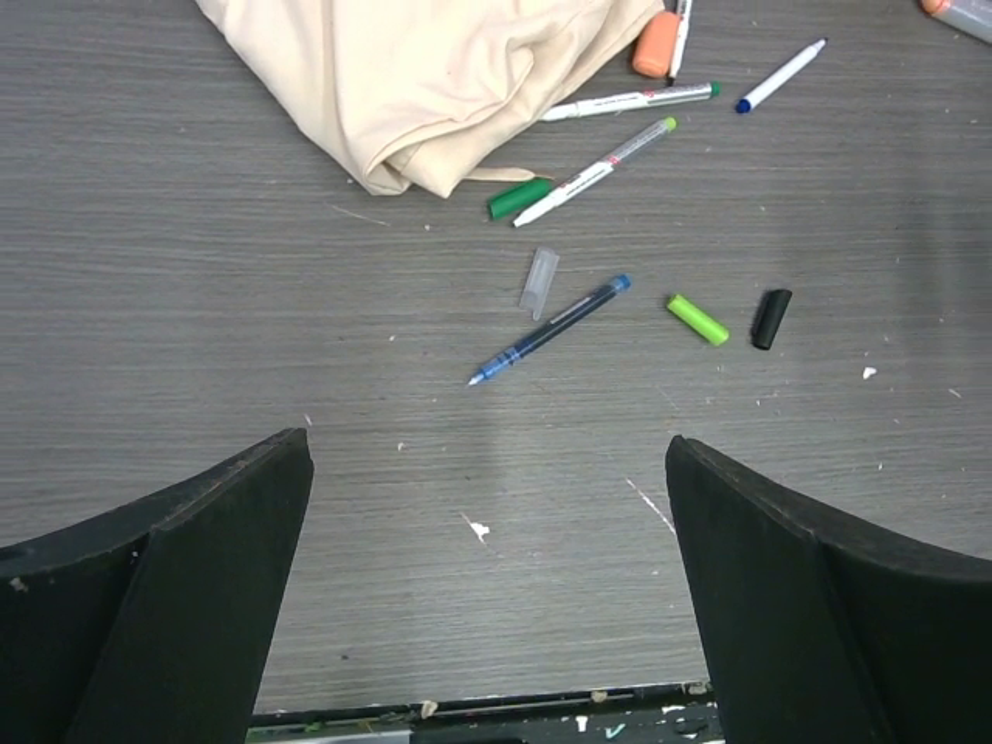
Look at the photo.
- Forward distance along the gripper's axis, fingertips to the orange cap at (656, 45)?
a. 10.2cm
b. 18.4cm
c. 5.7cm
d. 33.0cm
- d. 33.0cm
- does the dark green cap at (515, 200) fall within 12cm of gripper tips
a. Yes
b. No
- b. No
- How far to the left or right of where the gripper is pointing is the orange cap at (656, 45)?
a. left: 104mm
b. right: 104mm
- b. right: 104mm
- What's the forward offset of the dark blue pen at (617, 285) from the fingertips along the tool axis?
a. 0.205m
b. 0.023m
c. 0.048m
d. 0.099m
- a. 0.205m
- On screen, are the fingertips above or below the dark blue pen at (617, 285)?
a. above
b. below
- b. below
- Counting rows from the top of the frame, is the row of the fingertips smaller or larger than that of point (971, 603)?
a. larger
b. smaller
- b. smaller
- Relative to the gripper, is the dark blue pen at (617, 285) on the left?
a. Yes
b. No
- b. No
